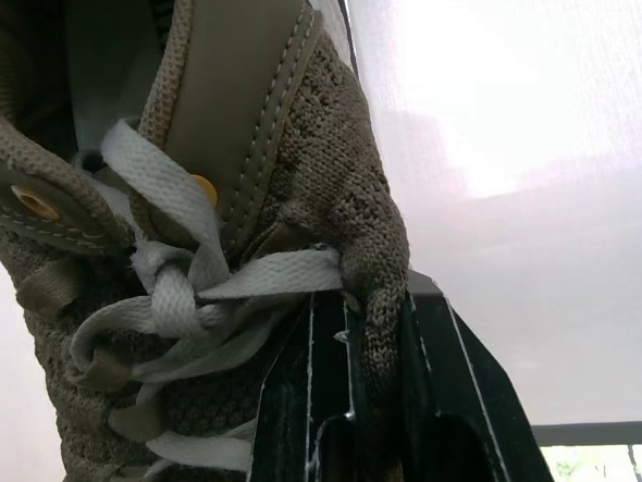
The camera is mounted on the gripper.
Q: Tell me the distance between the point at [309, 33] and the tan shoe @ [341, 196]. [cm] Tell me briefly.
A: Best guess: 3.0 centimetres.
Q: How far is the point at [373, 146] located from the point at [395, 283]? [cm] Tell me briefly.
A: Approximately 2.7 centimetres.
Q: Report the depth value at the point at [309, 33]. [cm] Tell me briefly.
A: About 7.7 centimetres from the camera.
